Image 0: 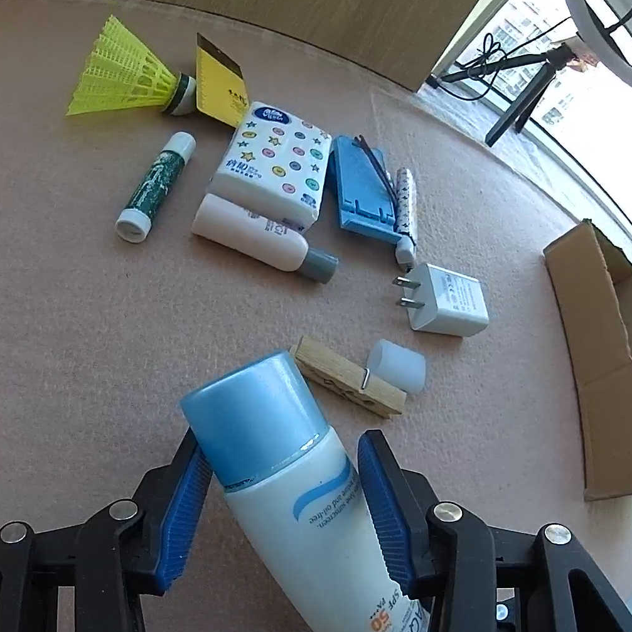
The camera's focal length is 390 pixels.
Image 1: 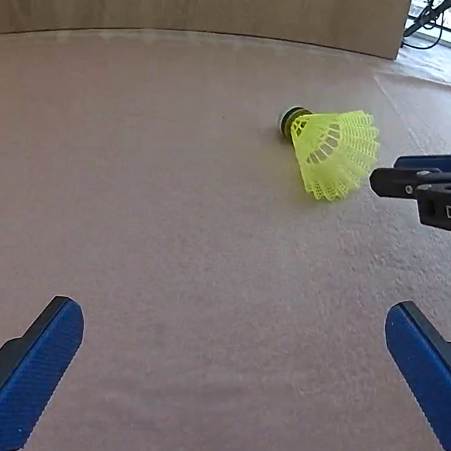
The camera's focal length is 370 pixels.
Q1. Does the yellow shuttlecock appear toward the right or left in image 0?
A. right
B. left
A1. B. left

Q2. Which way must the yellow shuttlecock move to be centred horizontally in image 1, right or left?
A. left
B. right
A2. A. left

